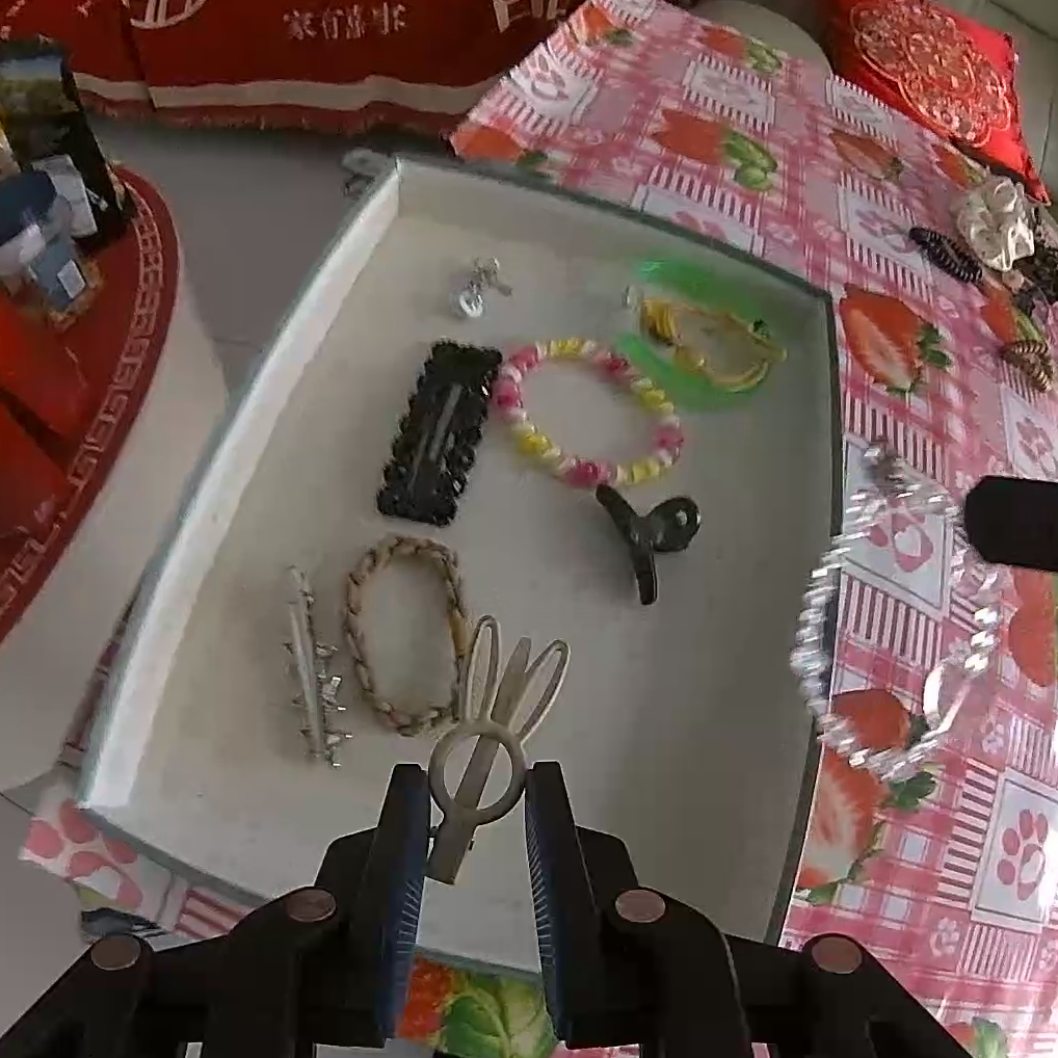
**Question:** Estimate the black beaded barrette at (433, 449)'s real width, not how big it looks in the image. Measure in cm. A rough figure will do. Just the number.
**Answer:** 3

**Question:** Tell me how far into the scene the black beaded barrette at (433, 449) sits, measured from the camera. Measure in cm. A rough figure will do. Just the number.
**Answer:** 21

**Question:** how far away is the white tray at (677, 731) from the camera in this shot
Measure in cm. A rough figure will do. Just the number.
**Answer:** 20

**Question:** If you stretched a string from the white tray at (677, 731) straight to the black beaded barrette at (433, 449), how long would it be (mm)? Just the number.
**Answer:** 126

